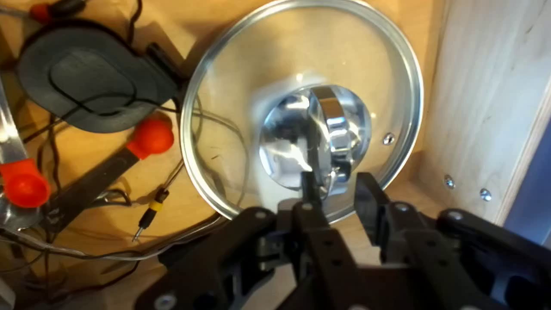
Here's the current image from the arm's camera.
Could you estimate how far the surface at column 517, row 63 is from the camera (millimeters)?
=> 186 millimeters
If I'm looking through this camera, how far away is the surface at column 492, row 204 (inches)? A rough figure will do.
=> 9 inches
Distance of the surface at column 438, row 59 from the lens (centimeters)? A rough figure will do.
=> 24 centimeters
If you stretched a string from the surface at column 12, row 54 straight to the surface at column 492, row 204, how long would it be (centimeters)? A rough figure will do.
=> 31 centimeters
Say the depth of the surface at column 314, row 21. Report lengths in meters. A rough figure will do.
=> 0.18 meters
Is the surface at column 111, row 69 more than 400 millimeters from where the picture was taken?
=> no
